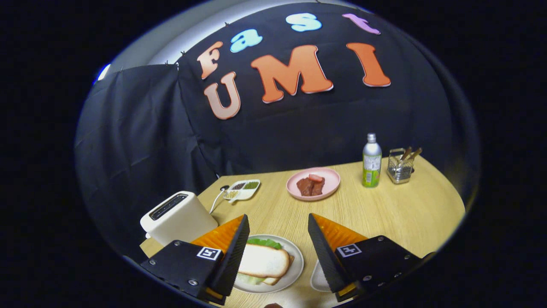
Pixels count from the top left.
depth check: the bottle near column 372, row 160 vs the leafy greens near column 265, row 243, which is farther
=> the bottle
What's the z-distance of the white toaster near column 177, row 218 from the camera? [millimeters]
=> about 250 millimeters
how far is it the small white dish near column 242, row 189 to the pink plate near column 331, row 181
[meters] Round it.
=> about 0.37 meters
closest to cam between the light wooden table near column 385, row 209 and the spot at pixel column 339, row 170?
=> the light wooden table near column 385, row 209
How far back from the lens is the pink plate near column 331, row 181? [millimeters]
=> about 481 millimeters
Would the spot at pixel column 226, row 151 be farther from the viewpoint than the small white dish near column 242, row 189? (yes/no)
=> yes
